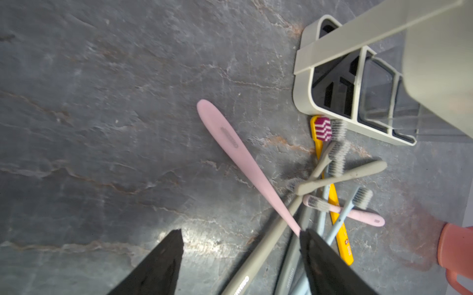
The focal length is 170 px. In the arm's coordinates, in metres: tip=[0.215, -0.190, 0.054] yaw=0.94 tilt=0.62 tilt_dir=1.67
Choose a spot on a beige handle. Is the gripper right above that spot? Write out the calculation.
Beige handle: at (262, 251)
Spot straight below the gripper: (214, 210)
Offset right in the picture ≈ 0.040 m
Offset up in the picture ≈ -0.039 m
Picture right, in the arm's axes = (cos(yaw), sin(yaw)) = (cos(0.94), sin(0.94)) = (0.590, 0.808)
Picture up, in the arm's axes = (-sin(yaw), cos(yaw)) = (-0.808, 0.590)
Move = offset right × picture right + offset up × picture up = 0.040 × (0.590, 0.808) + (-0.039) × (-0.808, 0.590) = (0.055, 0.009) m
Target = tip + move = (0.215, -0.190) + (0.055, 0.009) = (0.270, -0.181) m
Distance to move = √(0.055² + 0.009²) = 0.056 m
Lined up (within 0.02 m)? 0.056 ≥ 0.02, so no
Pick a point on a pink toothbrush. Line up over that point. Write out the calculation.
Pink toothbrush: at (230, 145)
Spot straight below the gripper: (214, 210)
Offset right in the picture ≈ 0.012 m
Offset up in the picture ≈ 0.048 m
Picture right, in the arm's axes = (cos(yaw), sin(yaw)) = (cos(0.94), sin(0.94)) = (0.590, 0.808)
Picture up, in the arm's axes = (-sin(yaw), cos(yaw)) = (-0.808, 0.590)
Move = offset right × picture right + offset up × picture up = 0.012 × (0.590, 0.808) + 0.048 × (-0.808, 0.590) = (-0.032, 0.038) m
Target = tip + move = (0.215, -0.190) + (-0.032, 0.038) = (0.183, -0.152) m
Distance to move = √((-0.032)² + 0.038²) = 0.050 m
Lined up to begin with (within 0.02 m)? 0.050 ≥ 0.02, so no
